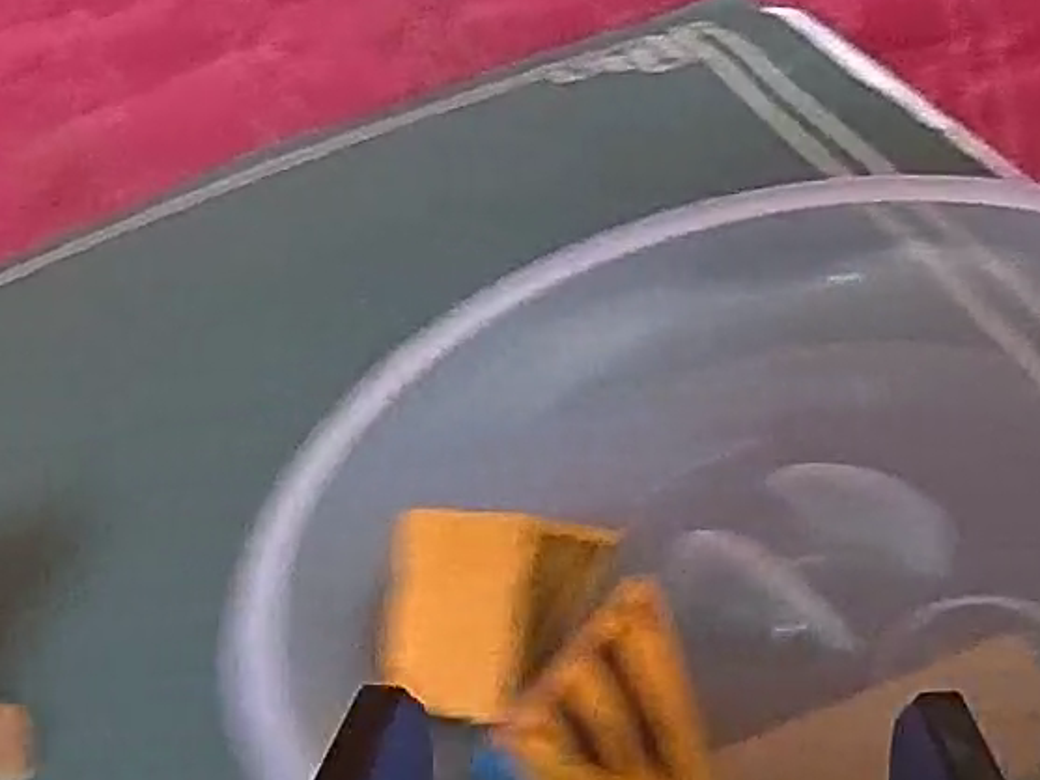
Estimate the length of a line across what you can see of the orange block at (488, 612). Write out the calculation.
Physical size ≈ 4.3 cm
Edges: (467, 724), (508, 513)
Size in pixels = √((508 − 467)² + (724 − 513)²) = 215 px
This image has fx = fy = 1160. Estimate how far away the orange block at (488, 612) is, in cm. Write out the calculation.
Depth = focal length × physical size ÷ size in pixels = 1160 × 4.3 ÷ 215 = 23.2 cm
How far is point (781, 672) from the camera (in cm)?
21.7
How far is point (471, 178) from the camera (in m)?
0.482
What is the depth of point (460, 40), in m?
0.597
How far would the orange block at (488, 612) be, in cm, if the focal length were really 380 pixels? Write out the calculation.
Depth = focal length × physical size ÷ size in pixels = 380 × 4.3 ÷ 215 = 7.6 cm
